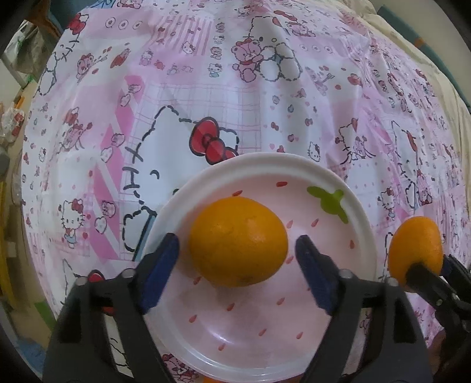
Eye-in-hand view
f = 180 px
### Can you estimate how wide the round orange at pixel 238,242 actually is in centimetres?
~5.8 cm.

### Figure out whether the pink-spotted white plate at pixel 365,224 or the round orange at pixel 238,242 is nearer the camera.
The round orange.

